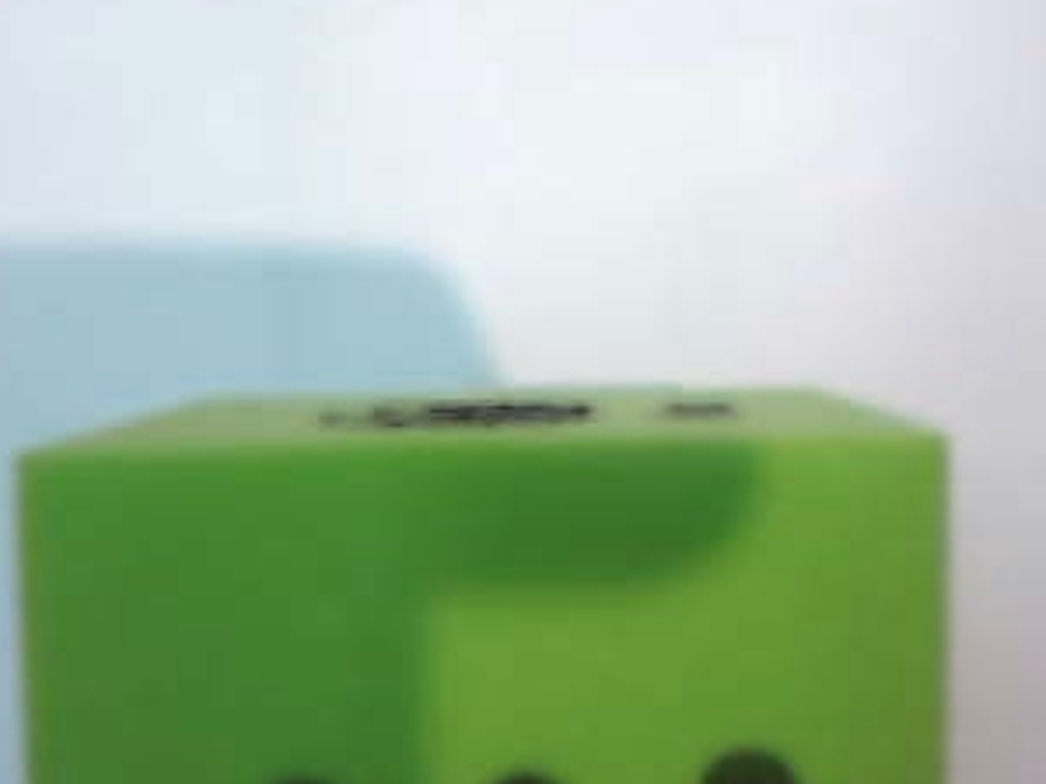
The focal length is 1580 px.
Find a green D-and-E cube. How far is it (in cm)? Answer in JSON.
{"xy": [481, 743], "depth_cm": 8.6}
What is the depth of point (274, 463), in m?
0.085
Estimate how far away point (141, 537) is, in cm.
8.5
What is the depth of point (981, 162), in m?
0.182
